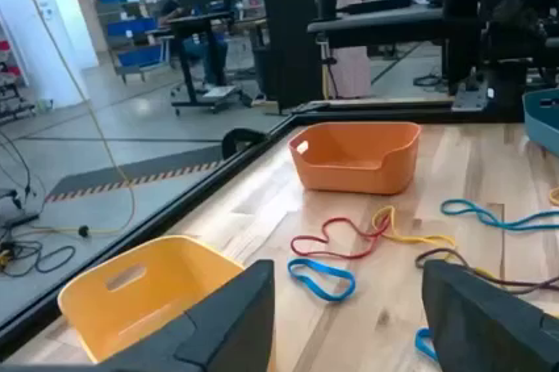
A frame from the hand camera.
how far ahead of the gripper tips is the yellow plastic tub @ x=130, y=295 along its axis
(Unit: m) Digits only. 0.200
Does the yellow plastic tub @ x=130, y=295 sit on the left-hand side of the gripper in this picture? yes
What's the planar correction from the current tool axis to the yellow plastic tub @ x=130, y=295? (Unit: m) left by 0.157 / down by 0.132
